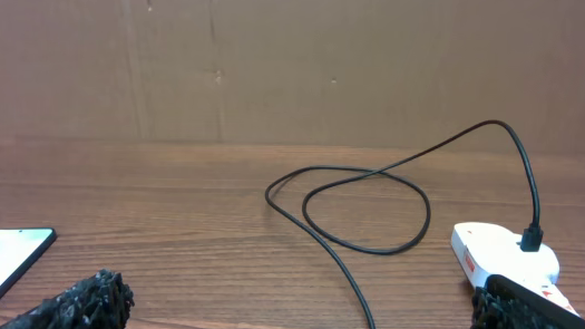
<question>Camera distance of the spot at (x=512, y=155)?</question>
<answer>Estimated at 590 millimeters.</answer>
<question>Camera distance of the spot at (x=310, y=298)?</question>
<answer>Estimated at 327 millimeters.</answer>
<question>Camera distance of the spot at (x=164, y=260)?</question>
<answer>Estimated at 375 millimeters.</answer>
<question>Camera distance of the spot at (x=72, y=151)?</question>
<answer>Estimated at 621 millimeters.</answer>
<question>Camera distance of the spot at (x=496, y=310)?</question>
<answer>Estimated at 87 millimeters.</answer>
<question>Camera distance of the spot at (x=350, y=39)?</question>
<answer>Estimated at 557 millimeters.</answer>
